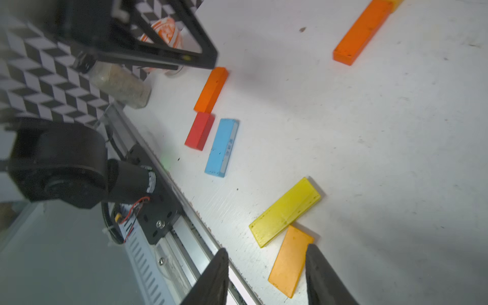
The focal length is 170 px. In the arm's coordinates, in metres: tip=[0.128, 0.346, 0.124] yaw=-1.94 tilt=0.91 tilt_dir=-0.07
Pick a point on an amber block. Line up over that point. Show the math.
Amber block: pixel (290, 260)
Spot straight below the gripper: (291, 246)
Offset right in the picture ≈ -0.002 m
Offset up in the picture ≈ -0.011 m
Picture right, in the arm's axes = (cos(yaw), sin(yaw)) = (cos(-1.94), sin(-1.94)) = (-0.361, -0.933)
Picture up, in the arm's axes = (-sin(yaw), cos(yaw)) = (0.933, -0.361)
Move = offset right · picture right + offset up · picture up = -0.002 · (-0.361, -0.933) + (-0.011) · (0.933, -0.361) = (-0.010, 0.006) m
Goal = tip + move = (0.128, 0.346) + (-0.010, 0.006) = (0.118, 0.352) m
Distance to move = √((-0.010)² + 0.006²) = 0.012 m
Lined up to begin with (within 0.02 m)? 0.012 < 0.02, so yes
